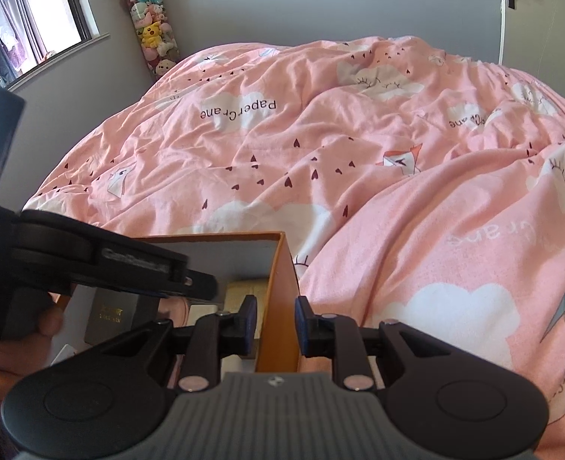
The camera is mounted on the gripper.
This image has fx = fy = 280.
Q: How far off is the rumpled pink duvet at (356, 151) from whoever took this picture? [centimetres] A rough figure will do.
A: 42 cm.
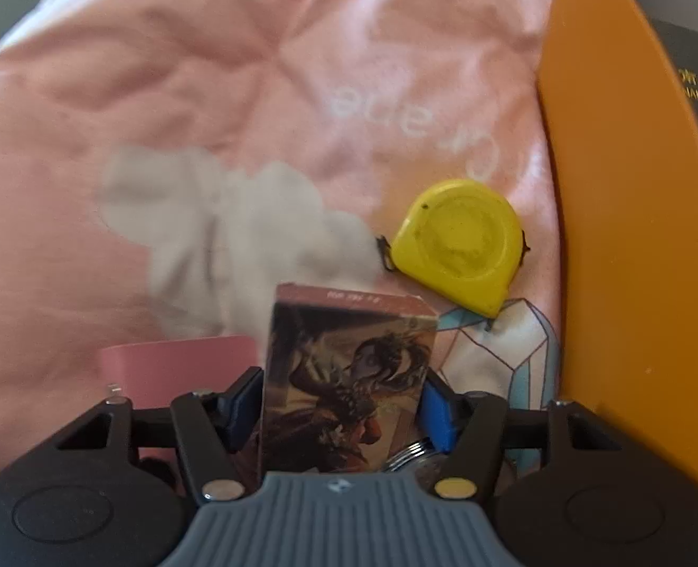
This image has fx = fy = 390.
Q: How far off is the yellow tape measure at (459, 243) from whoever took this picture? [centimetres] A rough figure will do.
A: 15 cm.
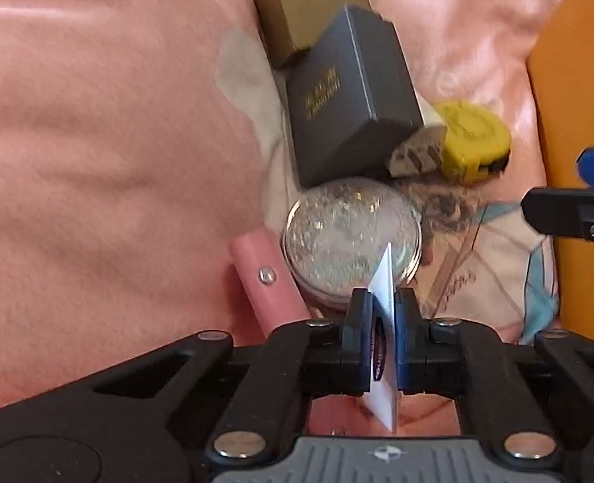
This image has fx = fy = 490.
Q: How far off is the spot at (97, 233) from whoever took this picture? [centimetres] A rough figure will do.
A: 15 cm.
